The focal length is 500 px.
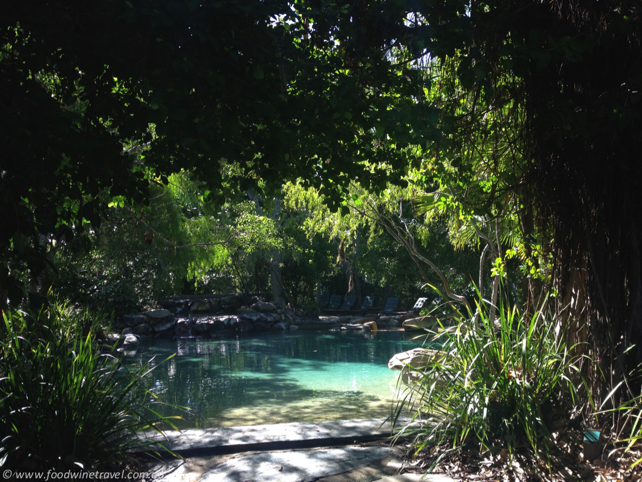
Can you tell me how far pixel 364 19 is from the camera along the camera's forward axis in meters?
3.20

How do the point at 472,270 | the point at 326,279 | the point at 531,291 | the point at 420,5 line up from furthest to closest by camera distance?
the point at 326,279 → the point at 472,270 → the point at 531,291 → the point at 420,5

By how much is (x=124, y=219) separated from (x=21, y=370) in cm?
704

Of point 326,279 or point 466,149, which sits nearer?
point 466,149

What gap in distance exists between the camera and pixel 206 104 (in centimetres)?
290

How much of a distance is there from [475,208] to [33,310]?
10.8 feet

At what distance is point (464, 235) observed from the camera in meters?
6.62

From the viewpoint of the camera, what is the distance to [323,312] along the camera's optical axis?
786 inches

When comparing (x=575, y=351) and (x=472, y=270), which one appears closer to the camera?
(x=575, y=351)

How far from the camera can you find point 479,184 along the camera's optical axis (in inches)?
171

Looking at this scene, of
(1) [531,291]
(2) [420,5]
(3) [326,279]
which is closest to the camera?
(2) [420,5]

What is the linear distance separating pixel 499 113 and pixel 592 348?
6.33 feet

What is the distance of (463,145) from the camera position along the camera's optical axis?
13.3 ft

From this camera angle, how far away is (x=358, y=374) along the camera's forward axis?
823cm

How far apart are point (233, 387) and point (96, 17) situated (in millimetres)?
5544

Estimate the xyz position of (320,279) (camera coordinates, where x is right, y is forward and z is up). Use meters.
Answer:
(-0.04, 21.84, -1.68)

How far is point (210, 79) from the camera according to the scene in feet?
8.07

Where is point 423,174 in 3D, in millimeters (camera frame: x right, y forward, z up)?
(954, 4691, 618)

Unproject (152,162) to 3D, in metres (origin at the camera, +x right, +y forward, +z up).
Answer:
(-1.17, 3.50, 0.55)

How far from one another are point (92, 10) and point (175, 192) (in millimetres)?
7048

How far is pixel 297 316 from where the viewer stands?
18703 mm

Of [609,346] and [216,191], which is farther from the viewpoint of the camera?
[216,191]

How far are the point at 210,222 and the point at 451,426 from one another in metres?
9.20
